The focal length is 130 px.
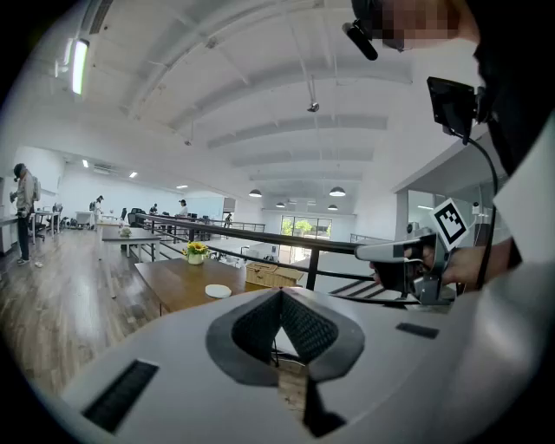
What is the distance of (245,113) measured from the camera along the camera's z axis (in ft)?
8.70

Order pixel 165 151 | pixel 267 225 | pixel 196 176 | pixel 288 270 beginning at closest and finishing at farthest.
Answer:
1. pixel 288 270
2. pixel 165 151
3. pixel 196 176
4. pixel 267 225

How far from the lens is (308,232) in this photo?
589.7cm

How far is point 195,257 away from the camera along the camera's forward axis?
881 mm

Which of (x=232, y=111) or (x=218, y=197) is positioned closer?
(x=232, y=111)

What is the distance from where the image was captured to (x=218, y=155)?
15.010 ft

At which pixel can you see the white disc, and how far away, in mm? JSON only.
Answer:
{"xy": [218, 290], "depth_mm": 593}

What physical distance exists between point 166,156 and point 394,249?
4794 mm

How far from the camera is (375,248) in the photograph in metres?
0.18

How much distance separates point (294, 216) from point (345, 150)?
3479 mm

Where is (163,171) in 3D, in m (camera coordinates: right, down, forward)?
(-3.272, -1.481, 2.960)

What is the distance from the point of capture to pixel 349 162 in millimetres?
4088

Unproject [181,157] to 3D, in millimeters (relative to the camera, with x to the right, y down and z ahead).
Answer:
(-2985, -2052, 3358)

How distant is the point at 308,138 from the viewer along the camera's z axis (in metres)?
3.42

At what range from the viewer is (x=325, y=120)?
2716 mm

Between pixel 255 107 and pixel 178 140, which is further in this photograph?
pixel 178 140

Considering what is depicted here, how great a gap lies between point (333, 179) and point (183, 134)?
5.66m

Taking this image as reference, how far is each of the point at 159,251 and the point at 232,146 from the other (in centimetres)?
404.9
